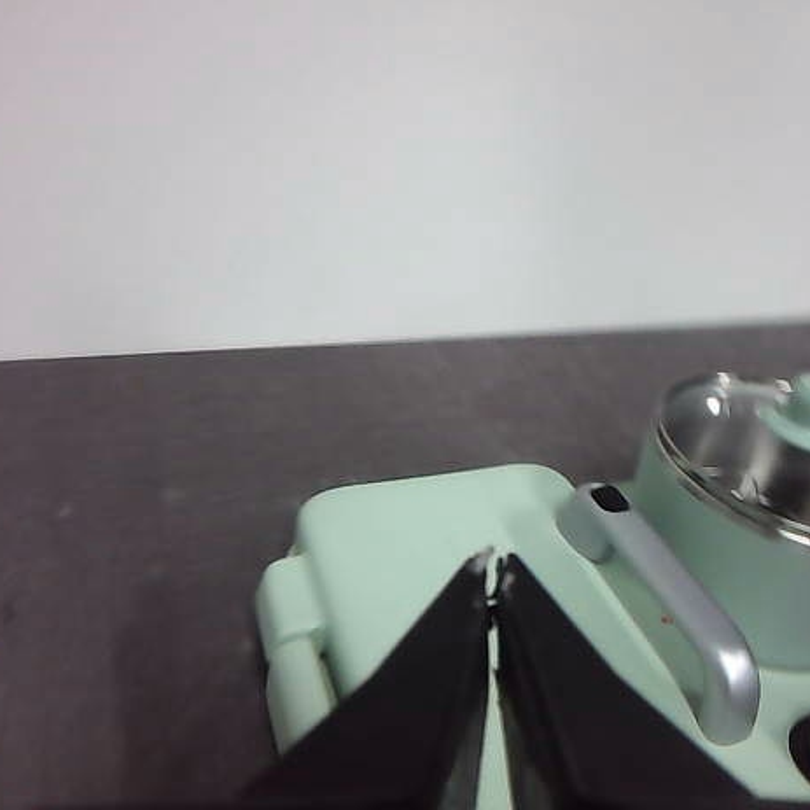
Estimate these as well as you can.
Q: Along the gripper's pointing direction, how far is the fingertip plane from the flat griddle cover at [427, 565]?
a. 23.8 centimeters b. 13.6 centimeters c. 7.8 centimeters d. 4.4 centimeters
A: a
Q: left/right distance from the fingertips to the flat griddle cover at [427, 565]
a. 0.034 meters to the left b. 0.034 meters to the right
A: a
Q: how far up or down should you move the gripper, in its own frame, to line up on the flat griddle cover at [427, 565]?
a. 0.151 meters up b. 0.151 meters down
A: b
